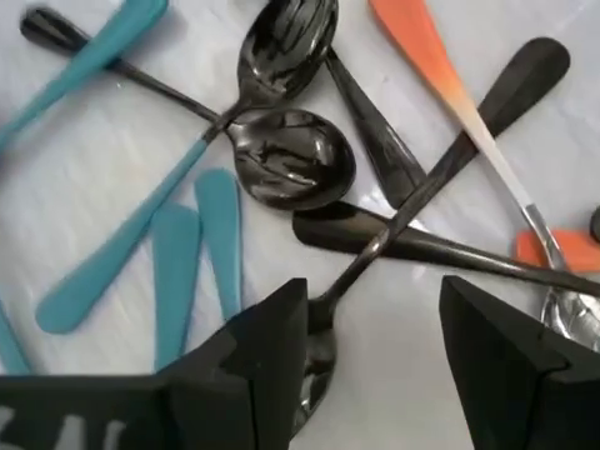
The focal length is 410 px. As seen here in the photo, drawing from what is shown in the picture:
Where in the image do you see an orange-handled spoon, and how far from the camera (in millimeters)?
[424, 65], 163 millimeters

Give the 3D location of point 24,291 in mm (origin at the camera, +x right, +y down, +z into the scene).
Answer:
(-115, 28, 177)

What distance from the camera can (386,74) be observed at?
0.168 meters

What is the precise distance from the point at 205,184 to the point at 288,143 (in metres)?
0.043

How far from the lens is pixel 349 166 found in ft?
0.486

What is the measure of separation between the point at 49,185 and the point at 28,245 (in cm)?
2.7

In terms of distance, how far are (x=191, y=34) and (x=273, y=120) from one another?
69mm

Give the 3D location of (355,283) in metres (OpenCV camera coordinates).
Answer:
(0.022, 0.022, 0.155)

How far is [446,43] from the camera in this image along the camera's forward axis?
167mm

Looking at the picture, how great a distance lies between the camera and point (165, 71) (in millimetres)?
186

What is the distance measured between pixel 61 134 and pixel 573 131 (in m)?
0.216

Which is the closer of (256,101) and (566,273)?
(566,273)

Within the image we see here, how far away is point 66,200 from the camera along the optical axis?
0.596 ft

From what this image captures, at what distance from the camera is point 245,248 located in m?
0.165

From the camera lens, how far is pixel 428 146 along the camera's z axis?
160mm

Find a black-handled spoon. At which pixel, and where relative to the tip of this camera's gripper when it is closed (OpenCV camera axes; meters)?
[445, 159], offset (0.038, -0.045, 0.047)

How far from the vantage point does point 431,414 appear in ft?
0.467

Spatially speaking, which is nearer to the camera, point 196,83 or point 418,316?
point 418,316
